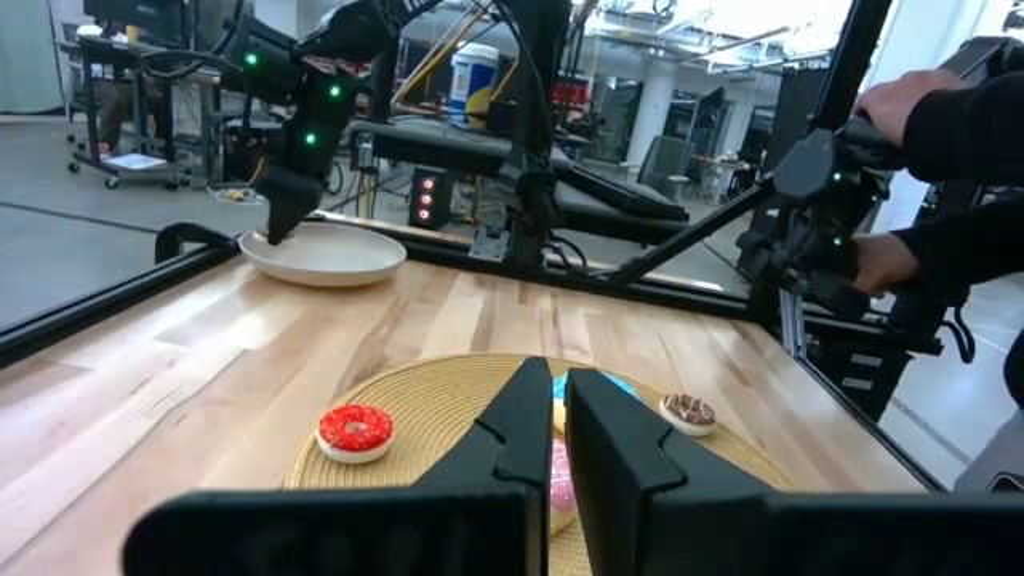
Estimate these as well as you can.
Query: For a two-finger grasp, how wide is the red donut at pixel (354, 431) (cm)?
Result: Best guess: 4.5 cm.
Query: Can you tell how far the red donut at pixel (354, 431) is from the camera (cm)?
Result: Around 33.1 cm.
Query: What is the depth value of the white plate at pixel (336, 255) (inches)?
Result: I'd say 26.3 in.
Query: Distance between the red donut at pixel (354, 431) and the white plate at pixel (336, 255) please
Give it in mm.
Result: Roughly 385 mm in a straight line.
